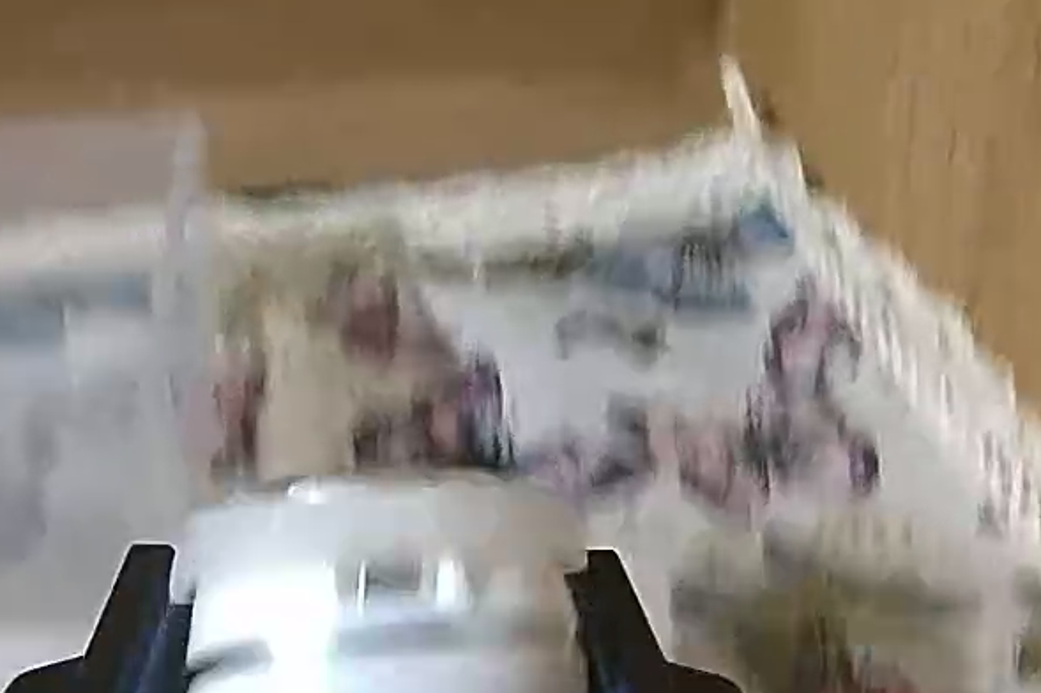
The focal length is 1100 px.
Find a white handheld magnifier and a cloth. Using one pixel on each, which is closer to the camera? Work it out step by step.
White handheld magnifier: at (379, 669), depth ≈ 9.6 cm
Cloth: at (1015, 598), depth ≈ 21.8 cm
Compare the depths: 9.6 < 21.8
Answer: white handheld magnifier
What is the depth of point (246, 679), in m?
0.099
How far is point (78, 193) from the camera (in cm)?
38.6
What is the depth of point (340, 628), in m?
0.098
